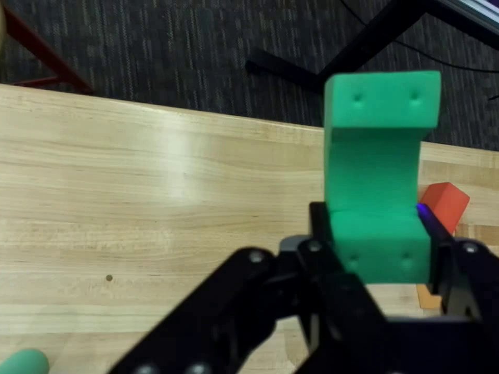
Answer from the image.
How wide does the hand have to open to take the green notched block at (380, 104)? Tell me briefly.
Approximately 3.7 centimetres.

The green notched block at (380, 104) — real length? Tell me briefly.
Best guess, 7.8 centimetres.

